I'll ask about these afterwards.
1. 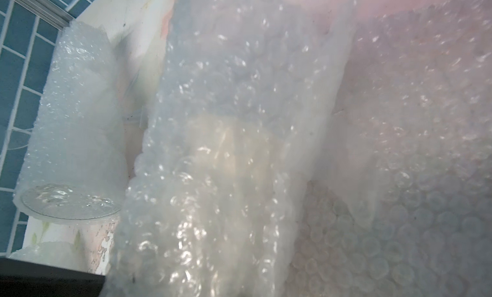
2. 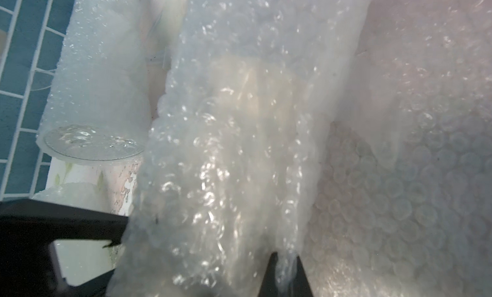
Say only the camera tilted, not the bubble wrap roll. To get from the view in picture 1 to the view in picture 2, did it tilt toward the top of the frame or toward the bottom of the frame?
toward the bottom of the frame
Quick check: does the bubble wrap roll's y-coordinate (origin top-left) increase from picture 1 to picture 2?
no
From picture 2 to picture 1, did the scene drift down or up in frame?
down
